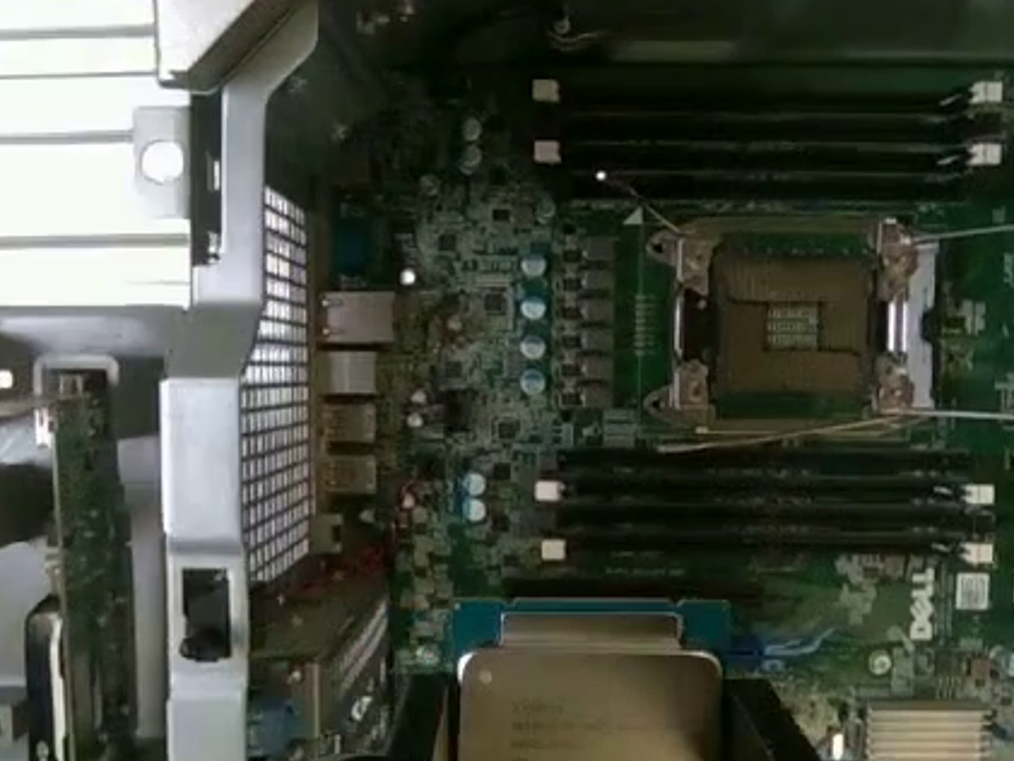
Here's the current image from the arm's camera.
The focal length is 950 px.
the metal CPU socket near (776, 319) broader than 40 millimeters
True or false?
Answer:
true
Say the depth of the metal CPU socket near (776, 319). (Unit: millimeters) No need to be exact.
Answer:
339 millimeters
